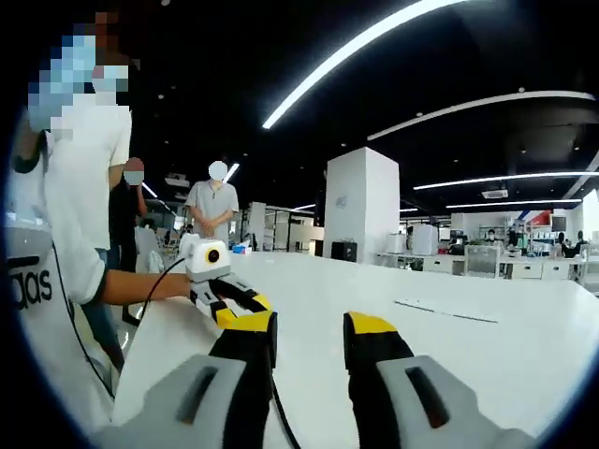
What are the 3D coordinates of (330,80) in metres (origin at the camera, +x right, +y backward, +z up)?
(0.262, -2.015, 1.902)

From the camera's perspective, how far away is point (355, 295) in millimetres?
567

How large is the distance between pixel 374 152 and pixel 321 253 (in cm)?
219.3

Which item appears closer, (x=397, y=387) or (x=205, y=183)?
(x=397, y=387)

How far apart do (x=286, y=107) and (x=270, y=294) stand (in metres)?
2.464

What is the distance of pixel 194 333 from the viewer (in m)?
0.240

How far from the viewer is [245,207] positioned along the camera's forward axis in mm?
5695

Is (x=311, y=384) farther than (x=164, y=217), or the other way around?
(x=164, y=217)

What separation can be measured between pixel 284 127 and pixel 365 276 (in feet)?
10.009

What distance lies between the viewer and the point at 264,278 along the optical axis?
0.741 m

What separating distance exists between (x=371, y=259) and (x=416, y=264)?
2.647ft

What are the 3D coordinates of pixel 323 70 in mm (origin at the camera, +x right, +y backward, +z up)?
(131, -1543, 1617)

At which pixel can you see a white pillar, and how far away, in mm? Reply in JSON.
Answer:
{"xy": [360, 206], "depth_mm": 3128}

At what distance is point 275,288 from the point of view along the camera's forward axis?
599 millimetres

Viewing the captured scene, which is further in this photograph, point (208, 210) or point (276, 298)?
point (208, 210)

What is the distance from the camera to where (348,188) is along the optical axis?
3.391 m

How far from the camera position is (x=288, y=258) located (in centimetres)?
151.9

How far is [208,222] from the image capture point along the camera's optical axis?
1592 millimetres
